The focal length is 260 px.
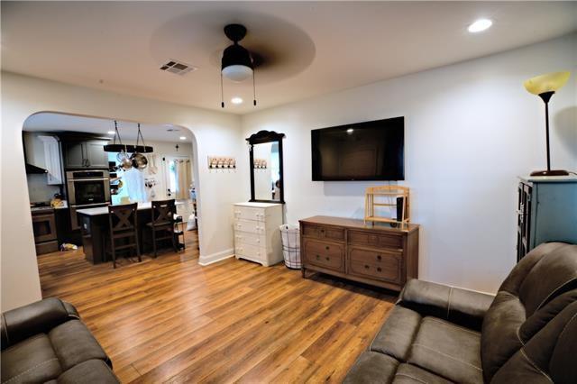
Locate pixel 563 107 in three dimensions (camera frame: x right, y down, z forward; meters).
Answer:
(2.40, -0.74, 2.23)

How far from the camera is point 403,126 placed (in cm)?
299

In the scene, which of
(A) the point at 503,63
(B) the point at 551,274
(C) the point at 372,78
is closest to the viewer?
(B) the point at 551,274

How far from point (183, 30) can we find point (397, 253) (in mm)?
2821

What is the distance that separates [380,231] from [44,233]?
6.44 meters

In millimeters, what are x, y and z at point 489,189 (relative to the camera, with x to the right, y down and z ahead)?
(2031, -23, 2576)

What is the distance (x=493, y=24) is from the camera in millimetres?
1968

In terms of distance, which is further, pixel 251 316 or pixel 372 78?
pixel 372 78

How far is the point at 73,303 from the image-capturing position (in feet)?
9.87

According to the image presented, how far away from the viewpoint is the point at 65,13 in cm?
167

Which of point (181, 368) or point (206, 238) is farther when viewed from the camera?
point (206, 238)

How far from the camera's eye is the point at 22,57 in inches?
87.8

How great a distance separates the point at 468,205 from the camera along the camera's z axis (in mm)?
2699

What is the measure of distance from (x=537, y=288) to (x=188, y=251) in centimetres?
494

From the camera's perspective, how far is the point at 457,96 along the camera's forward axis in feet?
8.82

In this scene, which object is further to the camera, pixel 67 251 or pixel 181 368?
pixel 67 251

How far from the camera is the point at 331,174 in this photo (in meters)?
3.59

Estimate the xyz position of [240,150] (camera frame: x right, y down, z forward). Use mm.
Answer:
(-905, -770, 4797)

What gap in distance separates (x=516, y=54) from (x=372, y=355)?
9.61 feet

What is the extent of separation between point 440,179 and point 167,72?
3.18m

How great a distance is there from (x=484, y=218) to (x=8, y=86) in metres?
4.95

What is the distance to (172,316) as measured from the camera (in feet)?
8.68

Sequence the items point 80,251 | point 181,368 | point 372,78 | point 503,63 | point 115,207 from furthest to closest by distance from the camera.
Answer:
point 80,251, point 115,207, point 372,78, point 503,63, point 181,368
